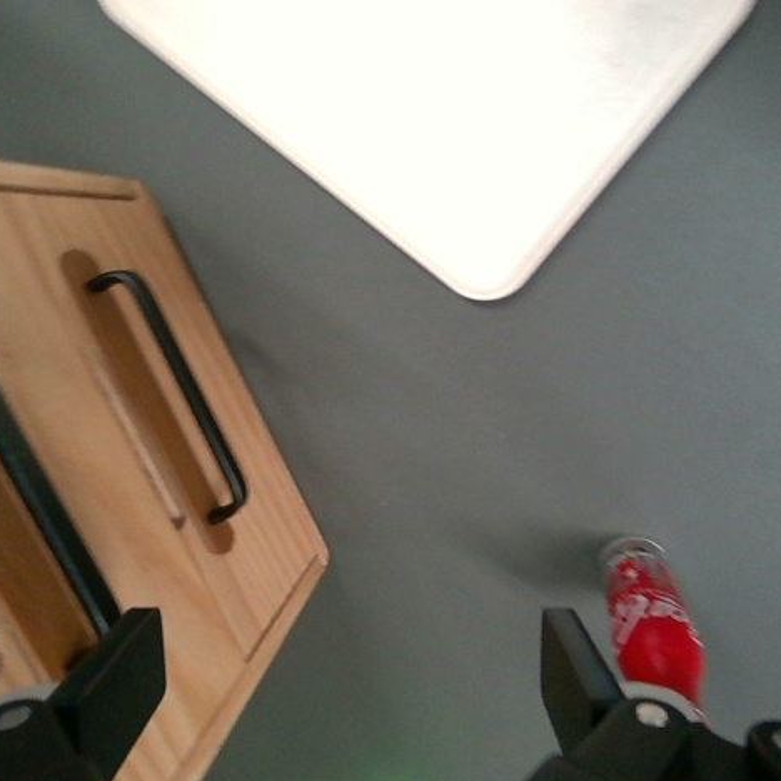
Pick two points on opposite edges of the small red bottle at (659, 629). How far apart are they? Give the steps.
Actual size ~ 5.1 cm
Endpoints: (611, 638), (693, 624)
Size in pixels = sqrt((693 - 611)**2 + (638 - 624)**2) = 83 px
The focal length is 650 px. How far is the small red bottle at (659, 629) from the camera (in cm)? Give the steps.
Distance = focal length * actual size / size in pixels = 650 * 5.1 / 83 = 39.9 cm
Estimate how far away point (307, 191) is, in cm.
47.8
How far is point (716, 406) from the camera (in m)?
0.459
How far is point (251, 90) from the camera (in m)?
0.464
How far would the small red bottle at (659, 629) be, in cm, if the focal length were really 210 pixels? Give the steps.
Distance = focal length * actual size / size in pixels = 210 * 5.1 / 83 = 12.9 cm
